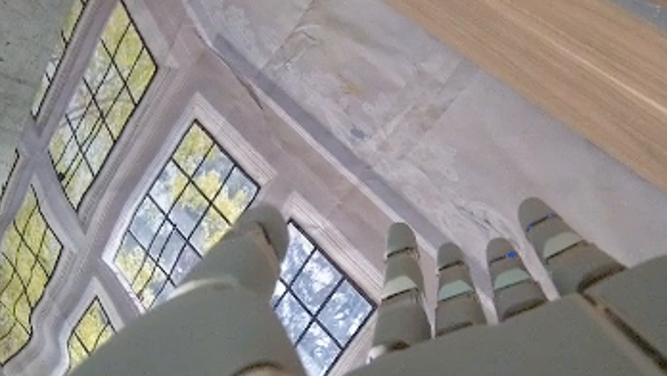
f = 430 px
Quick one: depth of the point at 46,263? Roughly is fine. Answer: 85 centimetres
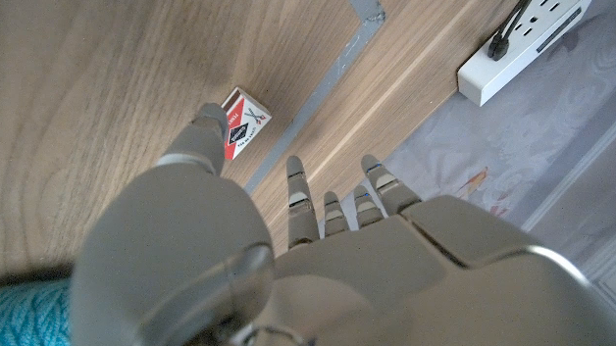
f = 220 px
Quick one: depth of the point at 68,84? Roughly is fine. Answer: 12 centimetres
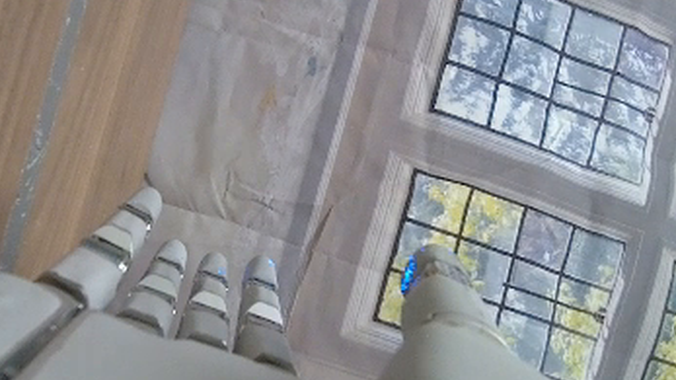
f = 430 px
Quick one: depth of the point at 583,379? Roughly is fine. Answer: 57 centimetres
